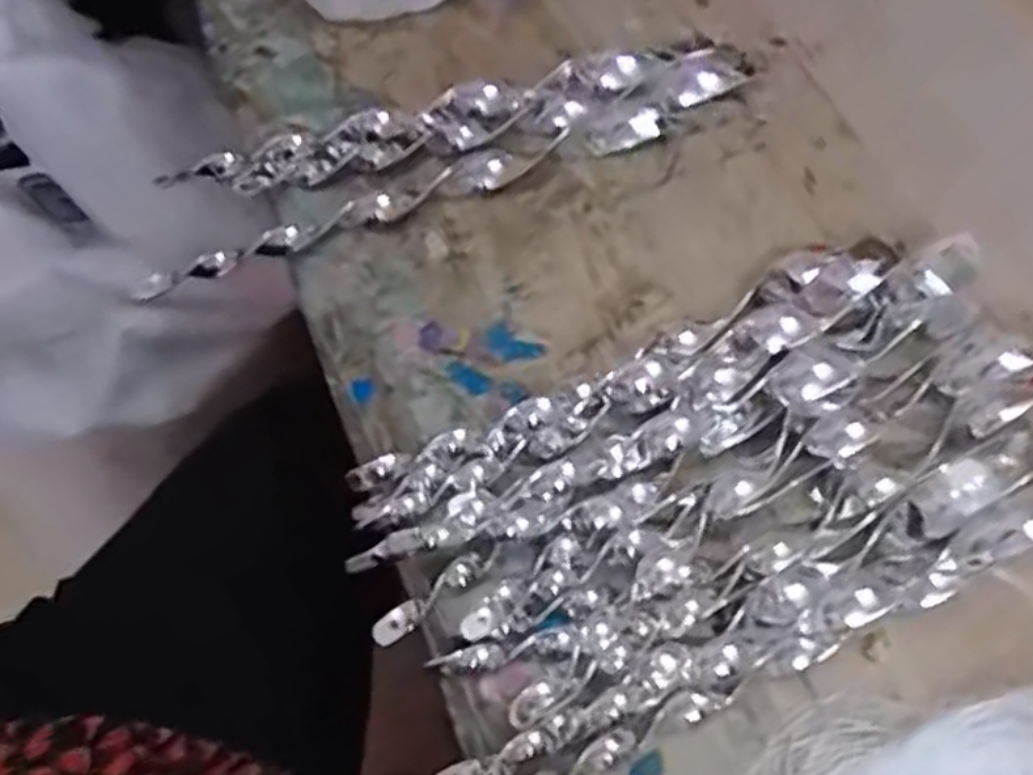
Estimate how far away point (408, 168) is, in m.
0.432
